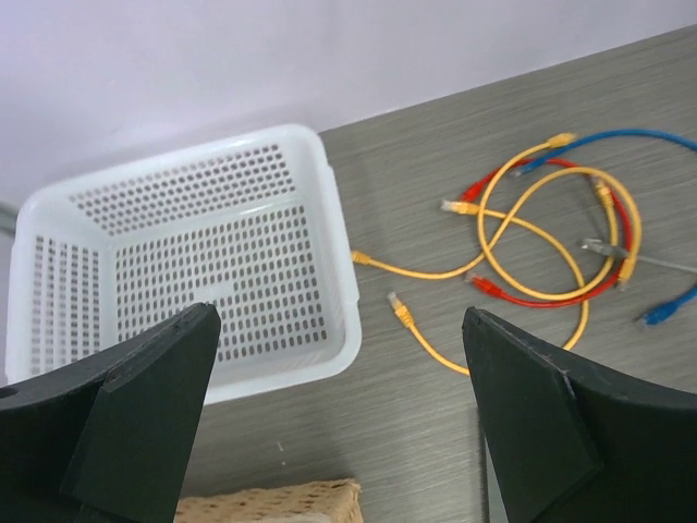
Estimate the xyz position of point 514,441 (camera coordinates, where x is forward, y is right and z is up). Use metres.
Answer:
(0.108, 0.042, -0.045)

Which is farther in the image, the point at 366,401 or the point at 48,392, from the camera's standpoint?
the point at 366,401

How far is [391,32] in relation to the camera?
0.43 meters

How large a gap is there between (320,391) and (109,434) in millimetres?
409

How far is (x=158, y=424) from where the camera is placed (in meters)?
0.10

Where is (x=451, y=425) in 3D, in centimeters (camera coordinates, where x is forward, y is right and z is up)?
(44.8, 10.7, -17.0)

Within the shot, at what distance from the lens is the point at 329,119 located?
546 millimetres

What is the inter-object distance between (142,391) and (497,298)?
1.439 ft

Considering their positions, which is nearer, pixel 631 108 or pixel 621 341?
pixel 621 341

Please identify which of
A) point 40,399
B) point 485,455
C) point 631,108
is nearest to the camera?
point 40,399

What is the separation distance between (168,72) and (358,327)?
1.016ft

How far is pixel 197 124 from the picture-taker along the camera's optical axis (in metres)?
0.50

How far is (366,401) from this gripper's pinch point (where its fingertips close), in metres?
0.34

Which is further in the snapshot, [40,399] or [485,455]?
[485,455]

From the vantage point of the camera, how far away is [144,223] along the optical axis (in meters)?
0.55

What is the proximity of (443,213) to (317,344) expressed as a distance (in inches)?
8.51

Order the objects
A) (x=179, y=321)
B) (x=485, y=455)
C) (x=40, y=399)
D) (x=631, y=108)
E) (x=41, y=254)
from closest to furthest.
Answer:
(x=40, y=399), (x=179, y=321), (x=485, y=455), (x=41, y=254), (x=631, y=108)

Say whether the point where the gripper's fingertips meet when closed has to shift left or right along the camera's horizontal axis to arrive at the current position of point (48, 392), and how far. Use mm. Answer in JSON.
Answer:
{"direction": "left", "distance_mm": 49}

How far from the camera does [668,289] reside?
1.505 feet

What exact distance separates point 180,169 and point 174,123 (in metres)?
0.06

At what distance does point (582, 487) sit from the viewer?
78 mm

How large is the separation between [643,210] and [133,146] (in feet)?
1.98

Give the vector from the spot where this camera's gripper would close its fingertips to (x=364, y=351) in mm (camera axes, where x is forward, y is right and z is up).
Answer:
(333, 20, -80)

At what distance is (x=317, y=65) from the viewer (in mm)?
455

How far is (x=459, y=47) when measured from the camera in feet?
1.56

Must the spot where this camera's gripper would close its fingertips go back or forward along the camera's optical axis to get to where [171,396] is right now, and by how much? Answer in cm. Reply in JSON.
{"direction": "back", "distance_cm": 3.9}

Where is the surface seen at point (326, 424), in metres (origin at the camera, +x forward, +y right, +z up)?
(0.465, -0.025, -0.175)
